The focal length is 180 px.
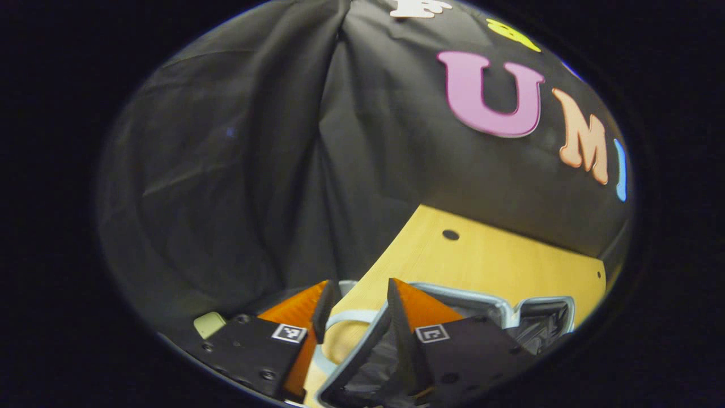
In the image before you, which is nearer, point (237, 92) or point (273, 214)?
point (237, 92)

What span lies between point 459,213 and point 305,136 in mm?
576

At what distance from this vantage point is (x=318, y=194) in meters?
0.620

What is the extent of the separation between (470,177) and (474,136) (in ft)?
0.462

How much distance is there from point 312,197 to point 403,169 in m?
0.325

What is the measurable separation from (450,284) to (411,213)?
364mm

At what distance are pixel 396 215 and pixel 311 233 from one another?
324 millimetres

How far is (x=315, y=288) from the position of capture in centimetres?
11.7

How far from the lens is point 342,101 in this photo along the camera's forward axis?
0.506m

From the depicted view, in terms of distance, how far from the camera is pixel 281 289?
621 millimetres

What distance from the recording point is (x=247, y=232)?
0.466m

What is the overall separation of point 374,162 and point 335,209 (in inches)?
10.06

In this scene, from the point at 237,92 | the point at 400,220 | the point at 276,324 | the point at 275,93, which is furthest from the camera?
the point at 400,220

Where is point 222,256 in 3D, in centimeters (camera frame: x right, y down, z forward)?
(-41.5, 16.4, 40.4)

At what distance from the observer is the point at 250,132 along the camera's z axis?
375mm

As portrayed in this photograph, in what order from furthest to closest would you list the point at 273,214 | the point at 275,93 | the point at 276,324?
the point at 273,214
the point at 275,93
the point at 276,324

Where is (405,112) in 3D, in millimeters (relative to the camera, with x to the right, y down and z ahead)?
(131, -321, 460)

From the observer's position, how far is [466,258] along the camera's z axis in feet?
1.233

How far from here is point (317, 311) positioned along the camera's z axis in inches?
3.43

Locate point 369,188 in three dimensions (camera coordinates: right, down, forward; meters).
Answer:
(0.026, -0.077, 0.648)

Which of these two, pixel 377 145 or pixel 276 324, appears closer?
pixel 276 324

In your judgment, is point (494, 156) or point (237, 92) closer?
point (237, 92)

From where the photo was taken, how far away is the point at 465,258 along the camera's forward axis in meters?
0.376
